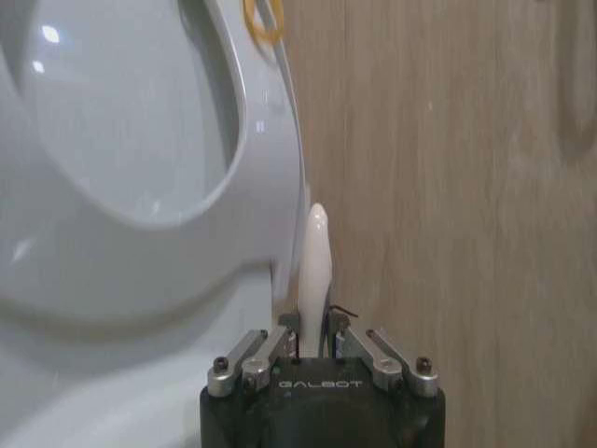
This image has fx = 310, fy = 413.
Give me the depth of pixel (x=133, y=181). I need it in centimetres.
31.4 cm, roughly.

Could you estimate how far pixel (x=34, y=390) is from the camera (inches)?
That's 9.3 in.

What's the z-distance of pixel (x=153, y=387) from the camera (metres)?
0.298 m or so.

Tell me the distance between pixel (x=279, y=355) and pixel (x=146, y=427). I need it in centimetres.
approx 20.3 cm

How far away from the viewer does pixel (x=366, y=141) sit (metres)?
I'd say 0.661 m.

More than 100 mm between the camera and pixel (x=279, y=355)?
Yes.

